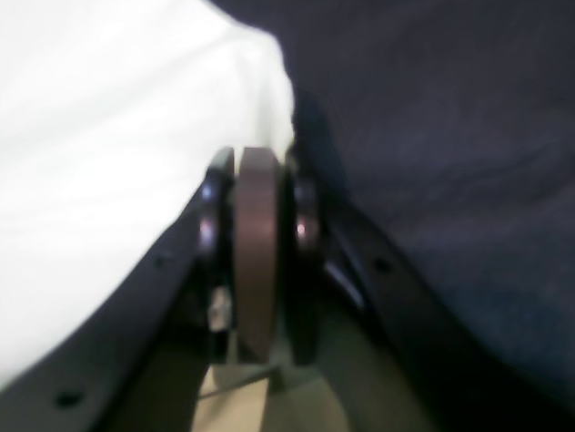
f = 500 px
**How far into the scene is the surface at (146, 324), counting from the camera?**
~70 mm

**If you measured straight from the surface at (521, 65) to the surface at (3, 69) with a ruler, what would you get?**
~165 mm

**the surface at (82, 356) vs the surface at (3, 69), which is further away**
The surface at (3, 69)

